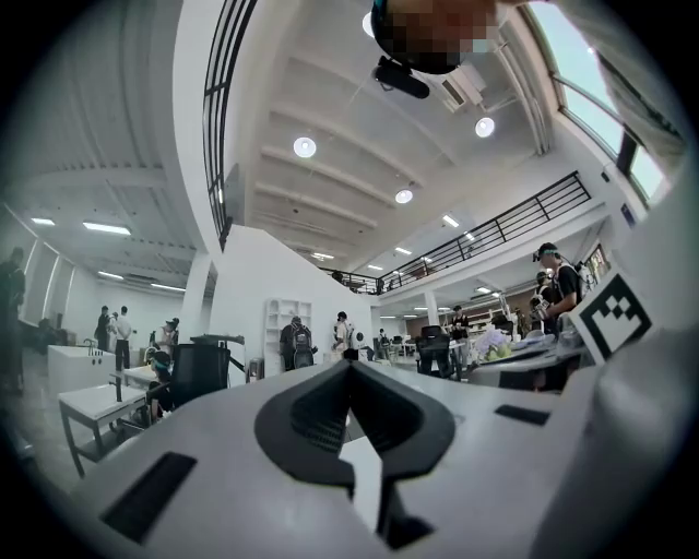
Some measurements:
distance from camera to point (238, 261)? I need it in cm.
358.4 centimeters
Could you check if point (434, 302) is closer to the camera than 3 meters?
no
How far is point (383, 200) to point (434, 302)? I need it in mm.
4924 millimeters
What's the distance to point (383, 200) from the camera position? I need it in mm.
7016 millimeters
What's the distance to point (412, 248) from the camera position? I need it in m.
9.454 meters
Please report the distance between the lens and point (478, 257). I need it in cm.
422.1 centimeters
